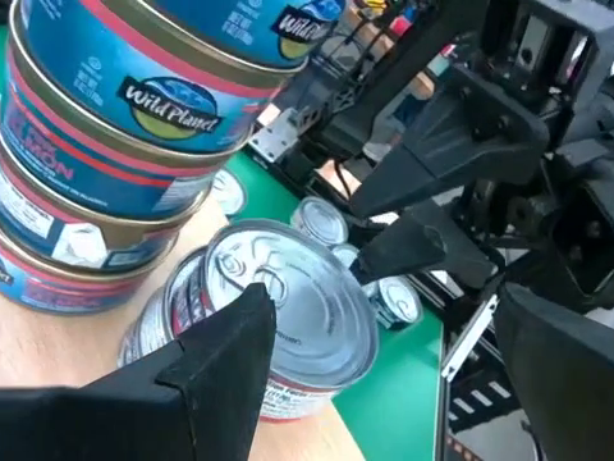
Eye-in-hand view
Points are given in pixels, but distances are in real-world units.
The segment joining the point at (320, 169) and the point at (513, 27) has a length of 554 millimeters.
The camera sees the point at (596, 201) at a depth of 172 millimeters.
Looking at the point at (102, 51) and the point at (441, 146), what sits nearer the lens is the point at (102, 51).
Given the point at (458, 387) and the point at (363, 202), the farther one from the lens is the point at (458, 387).
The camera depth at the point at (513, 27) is 168 millimeters.
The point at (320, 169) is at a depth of 719 millimeters.
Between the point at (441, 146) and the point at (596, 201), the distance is 73 millimeters.
